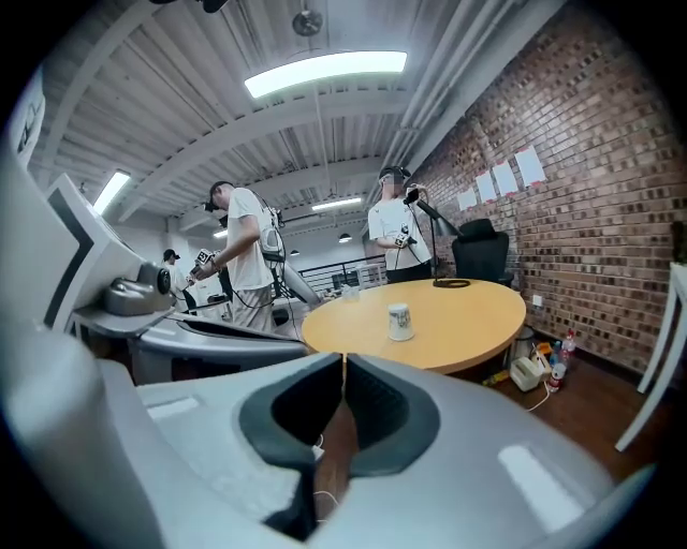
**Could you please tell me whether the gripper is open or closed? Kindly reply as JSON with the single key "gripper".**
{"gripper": "closed"}

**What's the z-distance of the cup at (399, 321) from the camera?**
0.41m.

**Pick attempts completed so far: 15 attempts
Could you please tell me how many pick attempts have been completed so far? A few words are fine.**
15 attempts

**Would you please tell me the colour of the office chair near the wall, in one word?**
Black

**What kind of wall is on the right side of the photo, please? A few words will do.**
A brick wall

